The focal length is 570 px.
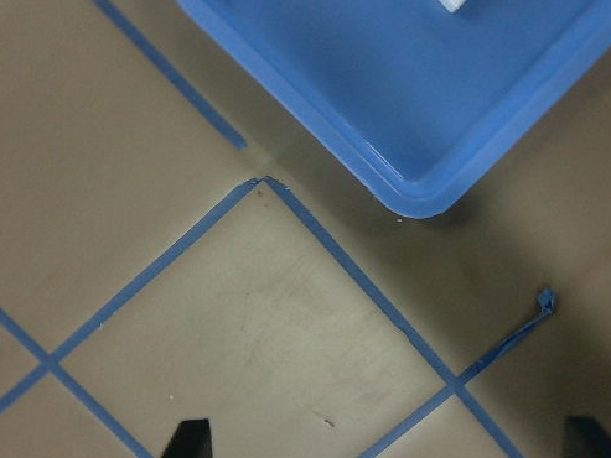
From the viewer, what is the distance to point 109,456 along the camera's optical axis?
52.1cm

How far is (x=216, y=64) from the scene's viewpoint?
459 mm

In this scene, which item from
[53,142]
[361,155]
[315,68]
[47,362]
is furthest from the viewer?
[47,362]

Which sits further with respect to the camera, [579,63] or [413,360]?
[413,360]

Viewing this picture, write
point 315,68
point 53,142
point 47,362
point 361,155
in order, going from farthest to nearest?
point 47,362 > point 53,142 > point 315,68 > point 361,155

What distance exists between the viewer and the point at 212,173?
47.3 centimetres

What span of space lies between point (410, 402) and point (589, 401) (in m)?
0.153

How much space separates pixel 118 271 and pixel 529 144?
353 millimetres

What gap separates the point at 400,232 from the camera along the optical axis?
46.7 cm

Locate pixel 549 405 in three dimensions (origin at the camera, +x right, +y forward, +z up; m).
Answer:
(0.210, 0.483, -0.152)

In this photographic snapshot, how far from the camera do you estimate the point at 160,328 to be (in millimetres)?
498

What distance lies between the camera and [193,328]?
49.6 cm

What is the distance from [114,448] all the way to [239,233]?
224mm

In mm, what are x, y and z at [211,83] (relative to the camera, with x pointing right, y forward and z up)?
(-75, 461, 116)

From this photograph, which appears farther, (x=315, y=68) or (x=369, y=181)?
(x=315, y=68)

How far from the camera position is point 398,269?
0.472m

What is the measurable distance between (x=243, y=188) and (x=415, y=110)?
0.500 feet

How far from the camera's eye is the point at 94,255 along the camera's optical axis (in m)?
0.492

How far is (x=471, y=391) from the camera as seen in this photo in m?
0.485

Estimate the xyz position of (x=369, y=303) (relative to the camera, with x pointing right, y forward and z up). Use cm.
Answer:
(5.4, 47.9, -6.3)

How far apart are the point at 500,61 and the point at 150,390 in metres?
0.399

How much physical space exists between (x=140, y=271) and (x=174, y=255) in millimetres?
32
